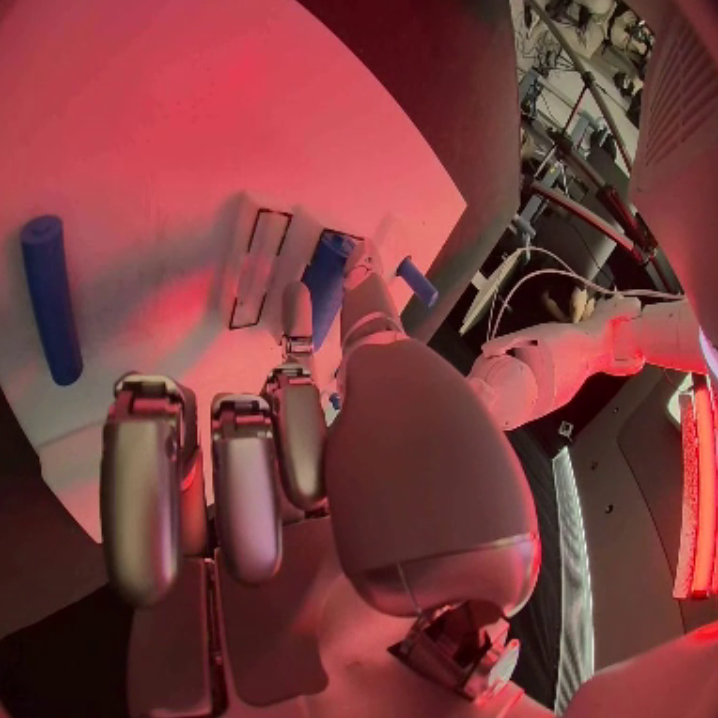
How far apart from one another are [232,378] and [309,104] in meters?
0.147

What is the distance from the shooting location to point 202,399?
15.5 cm

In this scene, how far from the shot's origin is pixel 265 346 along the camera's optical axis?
0.177 m

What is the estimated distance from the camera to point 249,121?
7.5 cm

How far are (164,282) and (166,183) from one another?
36 mm

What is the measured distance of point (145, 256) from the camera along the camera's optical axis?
0.244ft

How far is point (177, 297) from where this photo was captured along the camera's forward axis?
0.097 metres

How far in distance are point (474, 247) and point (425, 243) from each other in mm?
250

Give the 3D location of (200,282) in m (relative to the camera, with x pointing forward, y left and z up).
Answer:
(0.103, 0.074, 0.029)

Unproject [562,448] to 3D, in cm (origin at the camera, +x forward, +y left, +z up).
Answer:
(232.8, -236.7, -80.0)

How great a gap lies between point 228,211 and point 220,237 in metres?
0.010

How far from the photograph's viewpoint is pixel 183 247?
0.283 feet

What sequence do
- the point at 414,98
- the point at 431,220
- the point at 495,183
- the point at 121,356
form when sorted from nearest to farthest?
the point at 121,356
the point at 414,98
the point at 431,220
the point at 495,183

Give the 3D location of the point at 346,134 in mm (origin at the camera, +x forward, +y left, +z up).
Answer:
(112, 5, 93)

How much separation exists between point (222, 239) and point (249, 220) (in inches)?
0.62

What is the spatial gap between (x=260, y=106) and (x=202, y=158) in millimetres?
28

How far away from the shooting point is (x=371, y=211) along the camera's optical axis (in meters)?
0.166

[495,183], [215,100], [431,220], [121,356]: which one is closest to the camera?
[215,100]

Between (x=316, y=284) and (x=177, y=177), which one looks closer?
(x=177, y=177)

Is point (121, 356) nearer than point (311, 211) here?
Yes

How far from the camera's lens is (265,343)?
6.86 inches

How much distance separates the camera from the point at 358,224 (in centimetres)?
16.5

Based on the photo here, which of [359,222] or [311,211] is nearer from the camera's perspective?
[311,211]
